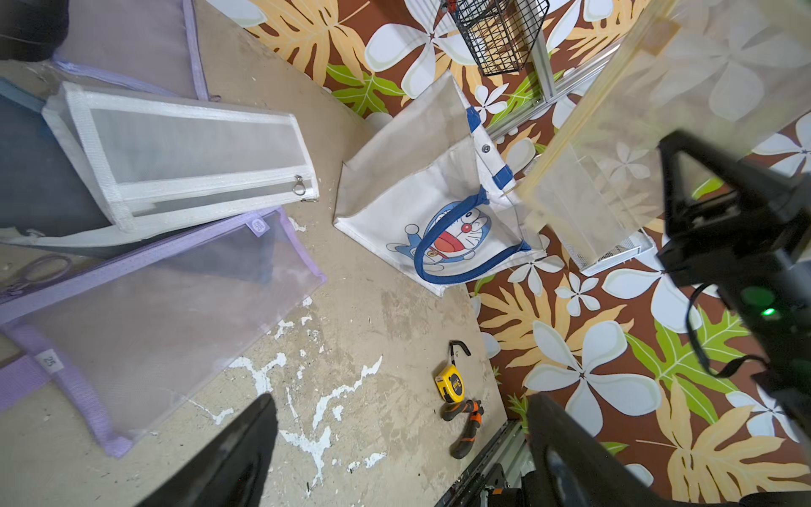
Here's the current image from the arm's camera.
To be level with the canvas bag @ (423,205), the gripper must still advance 34.3 centimeters.
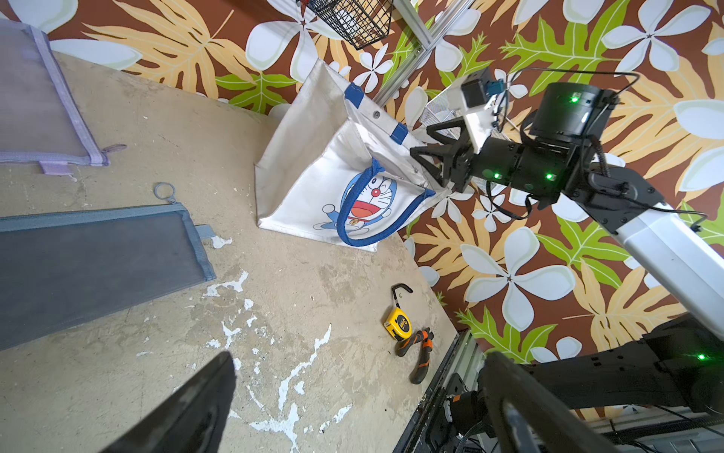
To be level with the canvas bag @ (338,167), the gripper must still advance 32.8 centimeters.
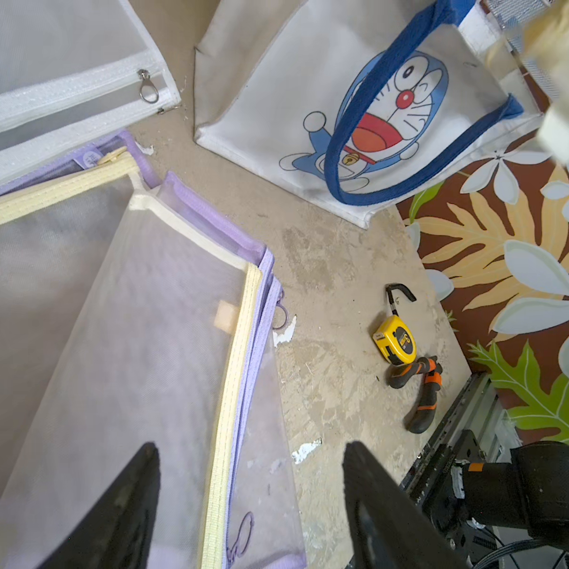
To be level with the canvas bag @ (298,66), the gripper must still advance 26.8 centimeters.
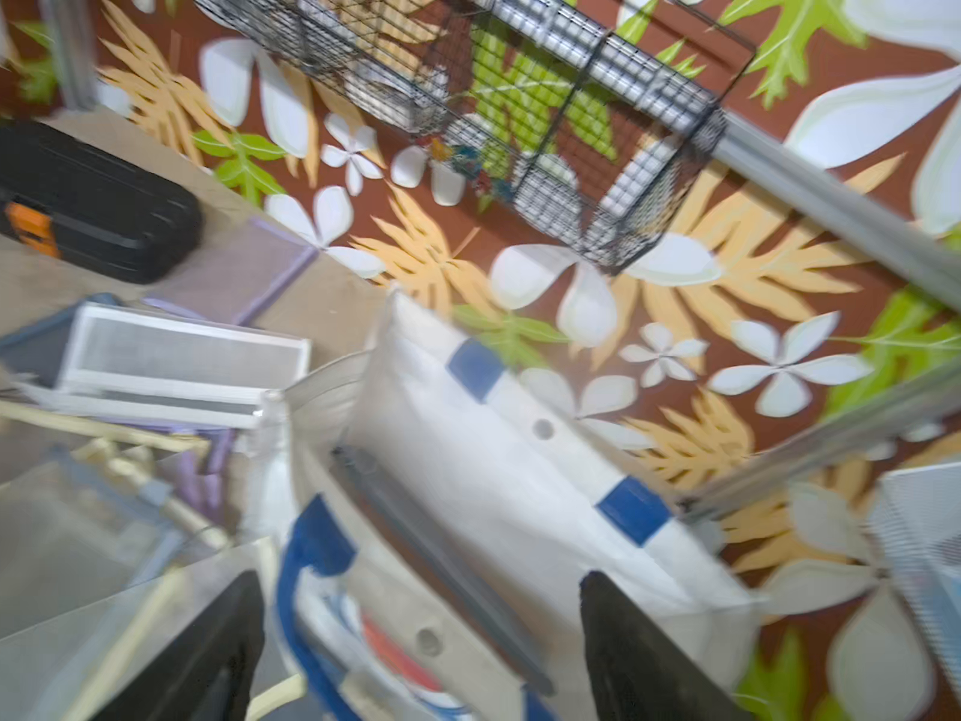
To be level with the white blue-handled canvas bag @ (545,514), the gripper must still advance 17.3 centimeters.
